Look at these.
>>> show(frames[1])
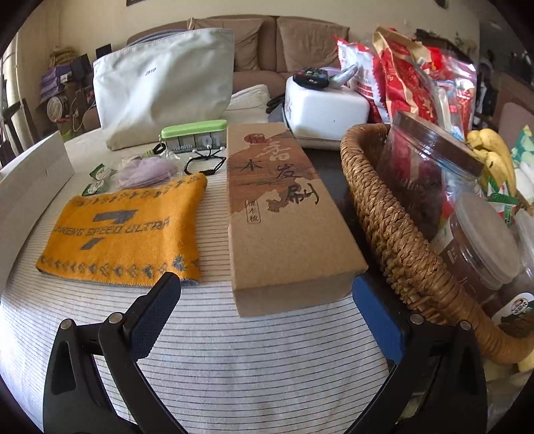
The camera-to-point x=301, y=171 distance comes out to 6.6 in.
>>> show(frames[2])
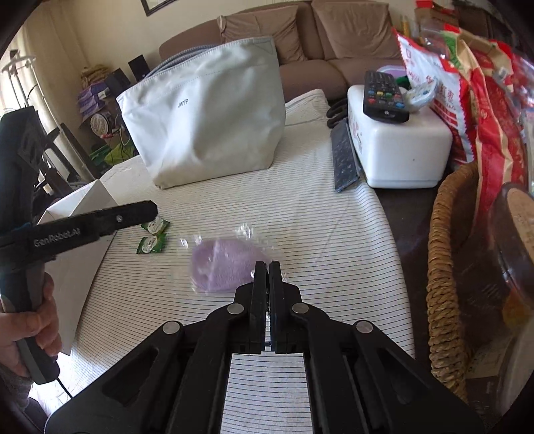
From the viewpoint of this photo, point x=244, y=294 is 3.7 in away.
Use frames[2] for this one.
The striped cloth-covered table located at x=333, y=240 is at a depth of 8.3 in.
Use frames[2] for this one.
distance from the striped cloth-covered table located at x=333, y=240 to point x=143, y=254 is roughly 10.5 in
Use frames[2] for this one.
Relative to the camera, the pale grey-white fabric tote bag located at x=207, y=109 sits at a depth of 10.5 in.
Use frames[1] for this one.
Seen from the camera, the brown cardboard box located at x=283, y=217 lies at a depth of 5.2 in.
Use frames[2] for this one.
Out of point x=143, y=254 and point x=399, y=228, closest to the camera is point x=399, y=228.
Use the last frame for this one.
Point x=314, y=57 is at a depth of 40.6 in.
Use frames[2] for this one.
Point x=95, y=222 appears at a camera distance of 4.0 in.
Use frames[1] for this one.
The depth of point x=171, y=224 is 6.5 in.
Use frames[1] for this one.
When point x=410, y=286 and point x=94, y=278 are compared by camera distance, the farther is point x=94, y=278.
